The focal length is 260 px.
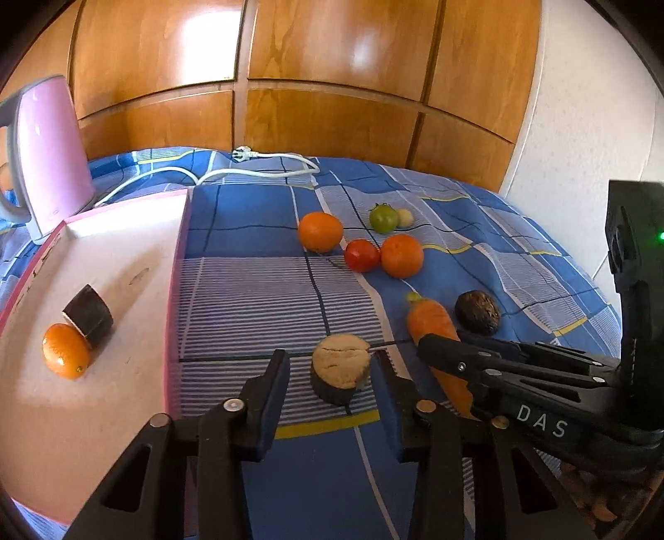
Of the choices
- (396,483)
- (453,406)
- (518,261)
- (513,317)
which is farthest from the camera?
(518,261)

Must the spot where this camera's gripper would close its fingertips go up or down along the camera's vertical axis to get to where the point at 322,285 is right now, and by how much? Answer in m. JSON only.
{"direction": "up", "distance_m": 0.038}

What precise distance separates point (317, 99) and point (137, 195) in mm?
360

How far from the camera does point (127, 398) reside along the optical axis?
0.330 ft

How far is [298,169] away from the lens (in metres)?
0.38

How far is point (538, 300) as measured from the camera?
229 millimetres

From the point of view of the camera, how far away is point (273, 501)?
0.277ft

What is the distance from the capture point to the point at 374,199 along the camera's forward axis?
1.133 ft

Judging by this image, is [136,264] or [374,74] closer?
[136,264]

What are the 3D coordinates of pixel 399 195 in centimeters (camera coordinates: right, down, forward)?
(10.8, -14.7, 36.9)

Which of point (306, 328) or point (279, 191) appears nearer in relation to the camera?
point (306, 328)

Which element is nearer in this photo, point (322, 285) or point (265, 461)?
point (265, 461)

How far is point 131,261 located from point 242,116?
14.13 inches

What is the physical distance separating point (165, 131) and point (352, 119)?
37.4 centimetres

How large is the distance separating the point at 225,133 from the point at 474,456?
541mm

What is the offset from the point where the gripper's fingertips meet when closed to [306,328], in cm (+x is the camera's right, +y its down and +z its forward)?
(-1.5, -0.9, 3.5)

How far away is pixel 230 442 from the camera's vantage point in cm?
6.4

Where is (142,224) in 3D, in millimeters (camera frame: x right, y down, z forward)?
(-209, -73, 222)

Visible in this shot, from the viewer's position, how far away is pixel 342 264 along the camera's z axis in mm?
226

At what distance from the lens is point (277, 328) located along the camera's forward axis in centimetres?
16.2

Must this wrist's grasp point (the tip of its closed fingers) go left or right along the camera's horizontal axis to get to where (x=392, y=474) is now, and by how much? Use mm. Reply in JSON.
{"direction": "right", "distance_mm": 32}

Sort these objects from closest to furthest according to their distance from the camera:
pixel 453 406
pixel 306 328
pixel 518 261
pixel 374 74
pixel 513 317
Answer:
pixel 453 406, pixel 306 328, pixel 513 317, pixel 518 261, pixel 374 74

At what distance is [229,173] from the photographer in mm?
293

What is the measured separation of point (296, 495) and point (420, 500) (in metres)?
0.07

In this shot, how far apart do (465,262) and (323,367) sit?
0.22 metres

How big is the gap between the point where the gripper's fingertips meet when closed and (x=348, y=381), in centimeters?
1.8

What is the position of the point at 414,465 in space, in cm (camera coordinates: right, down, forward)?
(4.4, 9.1, 10.4)
